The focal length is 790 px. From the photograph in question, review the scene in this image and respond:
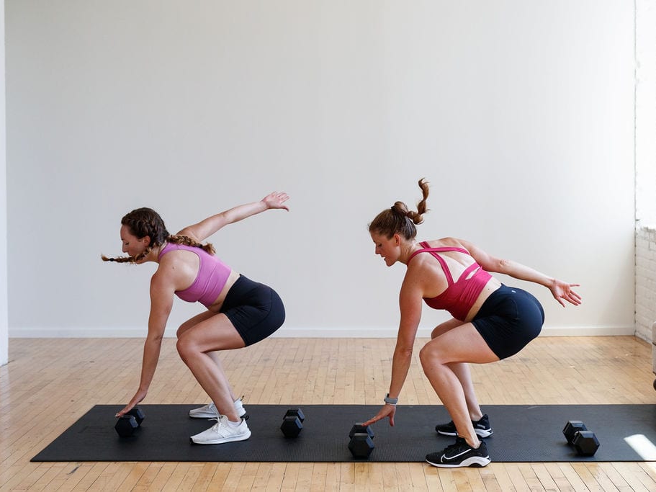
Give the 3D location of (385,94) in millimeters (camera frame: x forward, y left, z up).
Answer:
(6086, -444, 1170)

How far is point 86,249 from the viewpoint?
625cm

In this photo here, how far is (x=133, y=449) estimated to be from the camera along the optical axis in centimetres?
353

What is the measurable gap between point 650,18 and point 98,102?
424cm

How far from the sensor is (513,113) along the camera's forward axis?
6.04m

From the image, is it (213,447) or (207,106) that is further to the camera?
(207,106)

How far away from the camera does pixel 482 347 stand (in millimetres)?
3277

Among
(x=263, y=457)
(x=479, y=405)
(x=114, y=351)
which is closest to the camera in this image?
(x=263, y=457)

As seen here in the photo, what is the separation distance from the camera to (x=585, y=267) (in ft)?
20.0

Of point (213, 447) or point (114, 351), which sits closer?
point (213, 447)

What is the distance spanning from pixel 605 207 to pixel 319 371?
2.64 m

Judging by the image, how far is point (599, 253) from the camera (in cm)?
608

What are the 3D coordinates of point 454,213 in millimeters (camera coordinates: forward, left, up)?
(6118, -983, 251)

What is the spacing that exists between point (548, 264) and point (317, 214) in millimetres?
1830

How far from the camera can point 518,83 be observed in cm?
603

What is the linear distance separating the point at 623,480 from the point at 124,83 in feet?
15.3

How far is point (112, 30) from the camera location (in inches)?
241

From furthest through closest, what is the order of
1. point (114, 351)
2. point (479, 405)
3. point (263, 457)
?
1. point (114, 351)
2. point (479, 405)
3. point (263, 457)

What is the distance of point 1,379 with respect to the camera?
16.1ft

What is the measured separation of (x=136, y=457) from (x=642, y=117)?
4.48 metres

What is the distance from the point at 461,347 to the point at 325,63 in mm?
3404

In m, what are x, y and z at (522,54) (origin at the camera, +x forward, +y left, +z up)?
(6.01, -1.48, 1.46)

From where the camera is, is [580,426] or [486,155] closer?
[580,426]
